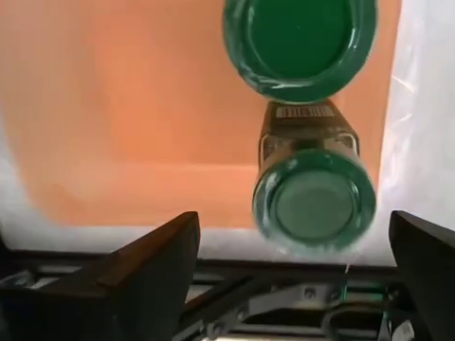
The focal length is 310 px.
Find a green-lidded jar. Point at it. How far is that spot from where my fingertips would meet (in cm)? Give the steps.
Where the fingertips would meet: at (296, 224), depth ≈ 10.9 cm
Green-lidded jar: at (299, 41), depth ≈ 9.3 cm
Forward = object depth - fingertip depth = 9.3 - 10.9 = -1.6 cm
Right of the fingertips ≈ -0.1 cm
Down from the fingertips ≈ -5.8 cm
Total distance = √(forward² + right² + down²) = √((-1.6)² + (-0.1)² + (-5.8)²) = 6.0 cm
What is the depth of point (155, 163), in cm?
23.3
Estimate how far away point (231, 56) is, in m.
0.097
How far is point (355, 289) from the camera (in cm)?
25.4
